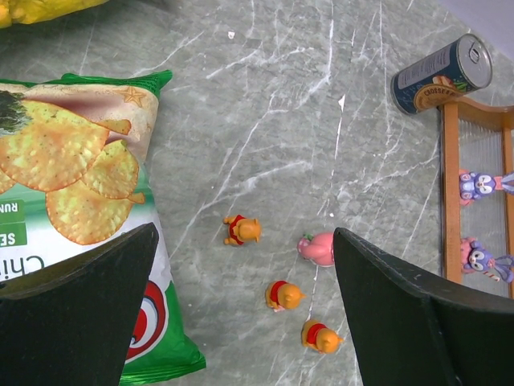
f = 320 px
1. Closer to the TCP: the pink toy seen at column 315, row 248 or the green chip bag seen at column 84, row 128? Return JSON.
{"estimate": "green chip bag"}
2. What's the forward offset of the round can from the fingertips along the tool axis? Measure in inches. Return JSON.
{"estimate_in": 11.7}
3. So is the round can left of the fingers, or right of them? Return JSON.
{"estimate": "right"}
